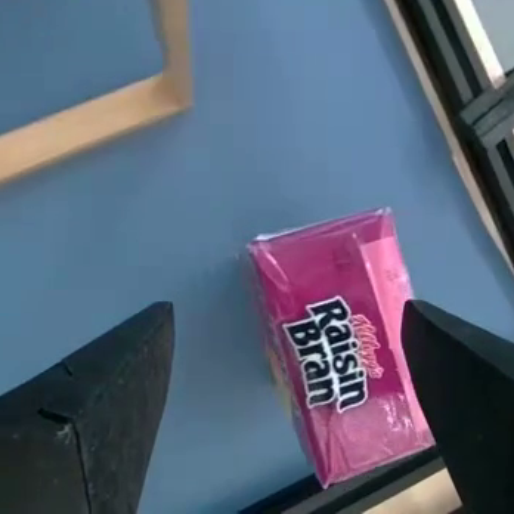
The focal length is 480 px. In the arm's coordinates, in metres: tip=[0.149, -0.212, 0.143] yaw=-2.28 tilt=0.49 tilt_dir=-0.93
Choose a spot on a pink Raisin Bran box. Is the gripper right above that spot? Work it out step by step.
Pink Raisin Bran box: pixel (334, 284)
Spot straight below the gripper: (282, 328)
Offset right in the picture ≈ 0.014 m
Offset up in the picture ≈ 0.011 m
Picture right, in the arm's axes = (cos(yaw), sin(yaw)) = (cos(-2.28), sin(-2.28)) = (-0.651, -0.759)
Picture up, in the arm's axes = (-sin(yaw), cos(yaw)) = (0.759, -0.651)
Move = offset right × picture right + offset up × picture up = 0.014 × (-0.651, -0.759) + 0.011 × (0.759, -0.651) = (-0.001, -0.018) m
New position = tip + move = (0.149, -0.212) + (-0.001, -0.018) = (0.148, -0.230) m
Length of the move = √((-0.001)² + (-0.018)²) = 0.018 m
Lined up (within 0.02 m)? 0.018 < 0.02, so yes
